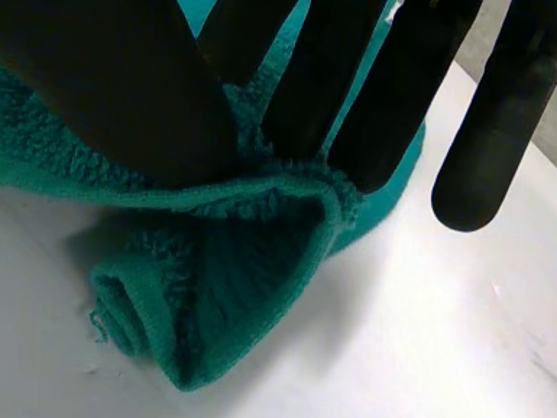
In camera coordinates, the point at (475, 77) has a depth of 58.4 cm.
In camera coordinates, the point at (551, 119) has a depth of 56.3 cm.
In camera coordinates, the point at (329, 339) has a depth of 17.2 cm.
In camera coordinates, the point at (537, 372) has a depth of 23.2 cm.
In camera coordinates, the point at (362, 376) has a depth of 17.0 cm.
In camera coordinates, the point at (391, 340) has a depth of 18.8 cm.
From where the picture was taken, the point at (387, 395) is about 17.2 cm away.
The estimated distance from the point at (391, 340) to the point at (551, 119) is 46.2 cm.
